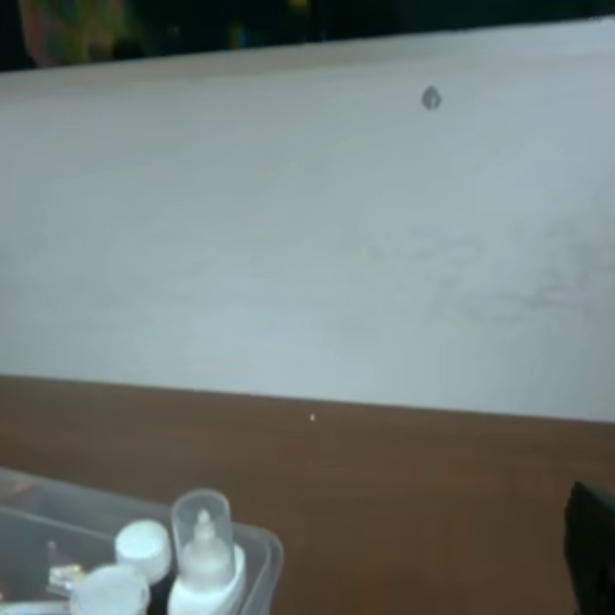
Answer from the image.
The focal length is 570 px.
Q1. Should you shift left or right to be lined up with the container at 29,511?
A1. left

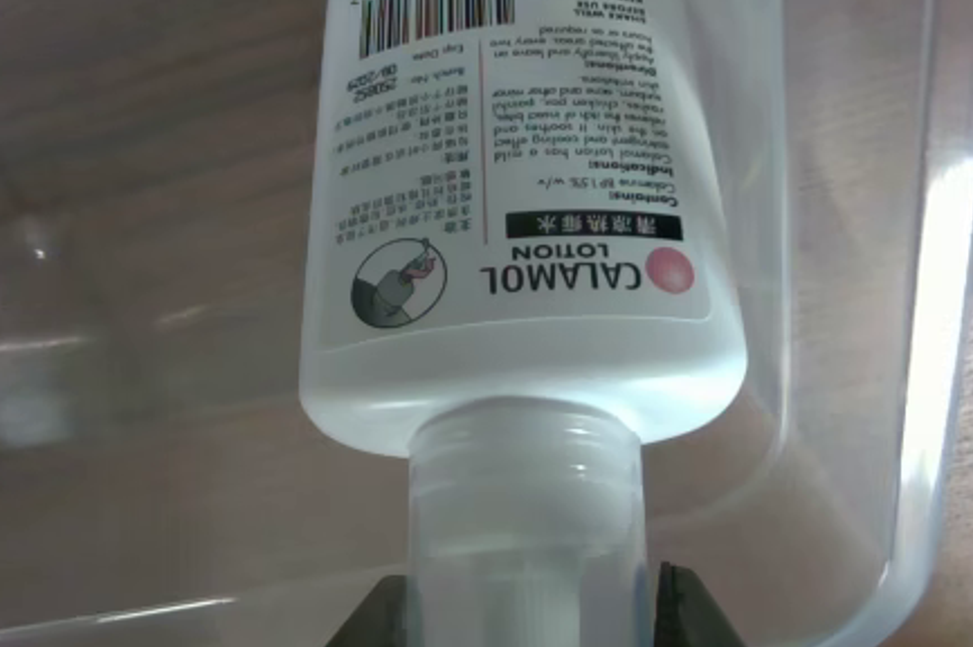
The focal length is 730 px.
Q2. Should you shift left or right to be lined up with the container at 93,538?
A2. left

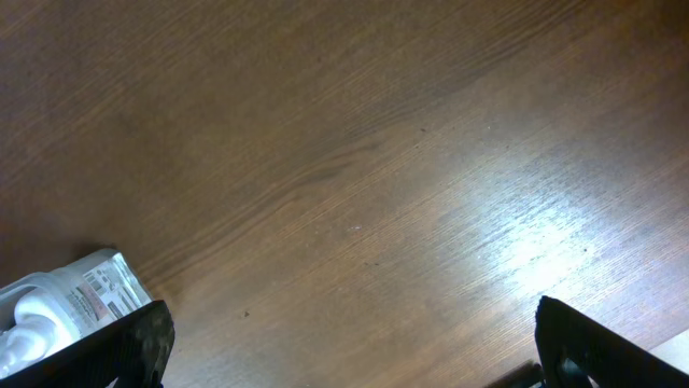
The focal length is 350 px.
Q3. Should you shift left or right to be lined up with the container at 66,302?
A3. left

